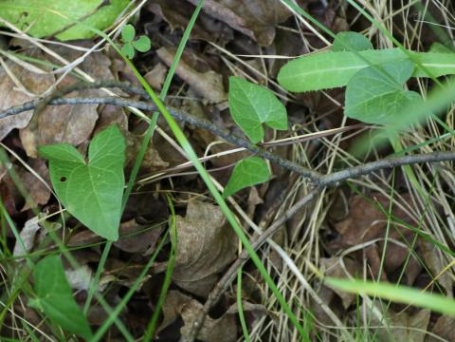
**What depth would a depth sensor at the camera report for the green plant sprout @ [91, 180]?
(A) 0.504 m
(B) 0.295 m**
(B) 0.295 m

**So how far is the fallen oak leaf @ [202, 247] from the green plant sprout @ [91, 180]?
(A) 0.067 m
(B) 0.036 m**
(A) 0.067 m

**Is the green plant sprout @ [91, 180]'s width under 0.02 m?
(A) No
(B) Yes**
(A) No

